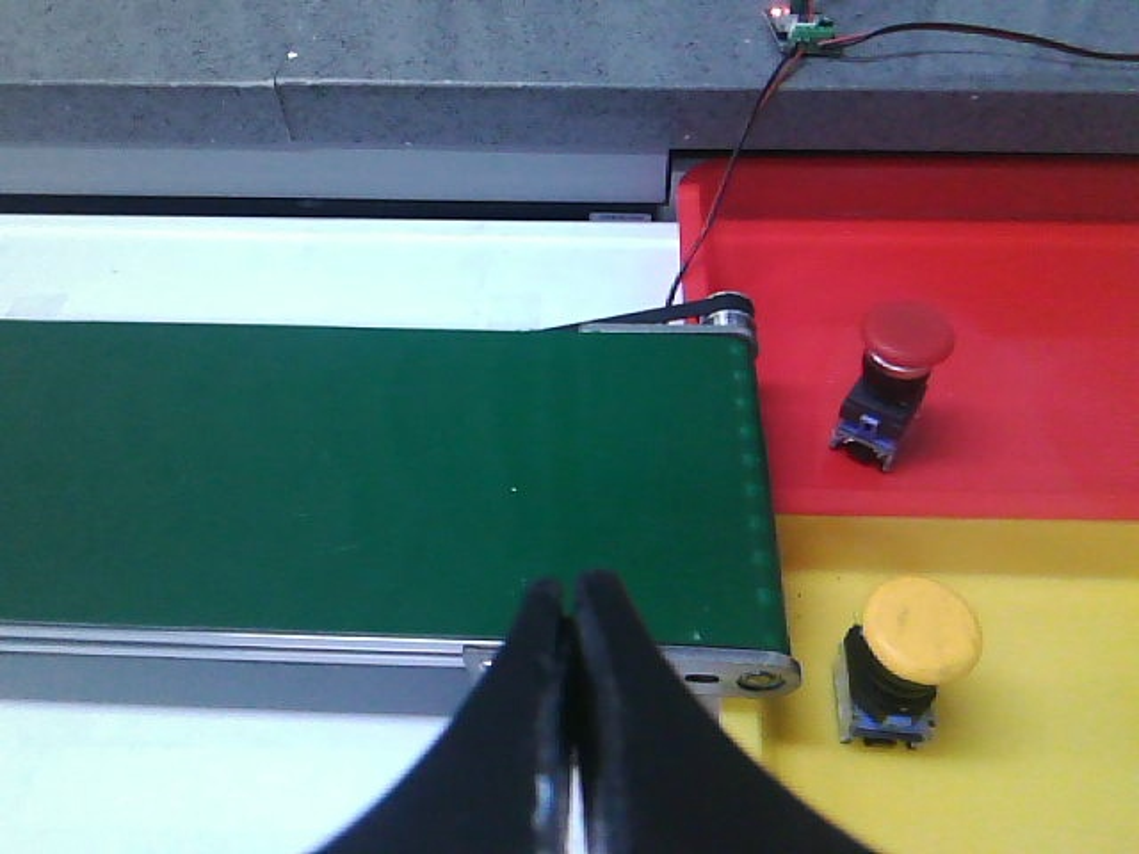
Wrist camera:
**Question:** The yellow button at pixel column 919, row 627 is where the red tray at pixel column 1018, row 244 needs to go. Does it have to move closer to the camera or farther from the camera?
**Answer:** closer

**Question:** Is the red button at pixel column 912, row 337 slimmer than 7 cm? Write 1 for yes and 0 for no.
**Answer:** 1

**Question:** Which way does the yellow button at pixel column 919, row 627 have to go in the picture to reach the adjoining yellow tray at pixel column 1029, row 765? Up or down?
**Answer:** down

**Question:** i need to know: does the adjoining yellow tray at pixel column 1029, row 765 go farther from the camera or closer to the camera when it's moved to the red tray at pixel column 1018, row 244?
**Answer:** farther

